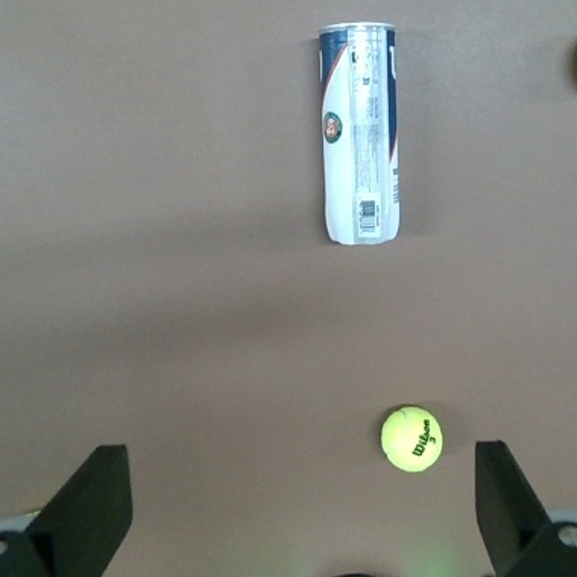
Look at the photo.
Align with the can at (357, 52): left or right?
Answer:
Right
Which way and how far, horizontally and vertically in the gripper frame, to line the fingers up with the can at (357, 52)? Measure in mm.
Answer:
Right: 29mm, up: 186mm
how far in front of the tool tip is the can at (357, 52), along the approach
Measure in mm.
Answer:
406mm
